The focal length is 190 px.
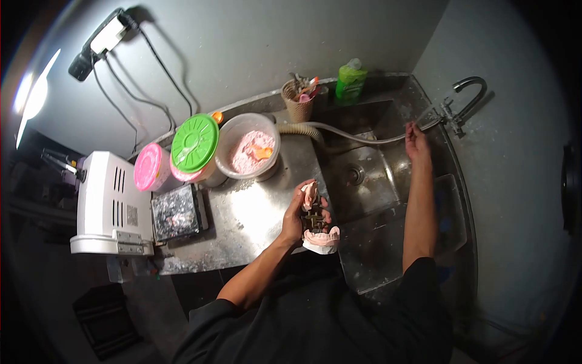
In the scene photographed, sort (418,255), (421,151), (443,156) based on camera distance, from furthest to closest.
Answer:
(443,156), (421,151), (418,255)

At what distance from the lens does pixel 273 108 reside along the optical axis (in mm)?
613

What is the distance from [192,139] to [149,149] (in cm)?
19.0

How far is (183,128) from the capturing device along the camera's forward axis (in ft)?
1.497

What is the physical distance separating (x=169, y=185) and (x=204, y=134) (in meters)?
0.323

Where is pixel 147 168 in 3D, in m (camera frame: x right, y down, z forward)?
(-0.452, -0.062, 0.453)

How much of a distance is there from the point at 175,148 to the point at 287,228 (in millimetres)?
390

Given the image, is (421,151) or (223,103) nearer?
(421,151)

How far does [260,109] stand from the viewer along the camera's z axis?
1.941 ft

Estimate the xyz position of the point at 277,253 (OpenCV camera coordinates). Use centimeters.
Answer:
(-3.0, 13.8, 38.2)

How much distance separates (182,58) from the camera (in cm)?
31.9

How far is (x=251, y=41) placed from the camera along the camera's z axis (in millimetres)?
344

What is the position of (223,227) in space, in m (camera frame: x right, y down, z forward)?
(-0.225, 0.130, 0.582)

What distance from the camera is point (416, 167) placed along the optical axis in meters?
0.401

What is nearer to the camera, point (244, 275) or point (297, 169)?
point (244, 275)

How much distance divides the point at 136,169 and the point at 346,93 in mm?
774

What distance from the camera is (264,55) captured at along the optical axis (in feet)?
1.333

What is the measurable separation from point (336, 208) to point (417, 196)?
0.471 metres

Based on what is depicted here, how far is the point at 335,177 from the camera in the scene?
87.8 centimetres

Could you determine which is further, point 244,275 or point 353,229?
point 353,229

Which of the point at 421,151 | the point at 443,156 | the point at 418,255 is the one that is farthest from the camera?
the point at 443,156

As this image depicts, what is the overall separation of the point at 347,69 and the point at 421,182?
37.8cm

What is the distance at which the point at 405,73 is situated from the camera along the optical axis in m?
0.529
